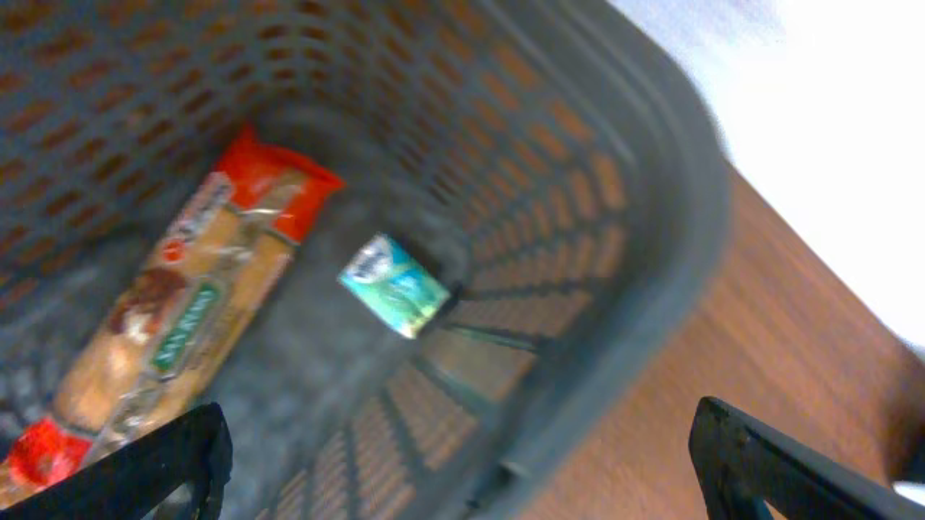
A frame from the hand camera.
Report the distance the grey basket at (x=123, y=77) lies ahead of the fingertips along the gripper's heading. 22.3 centimetres
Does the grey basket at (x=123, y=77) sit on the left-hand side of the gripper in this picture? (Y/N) Y
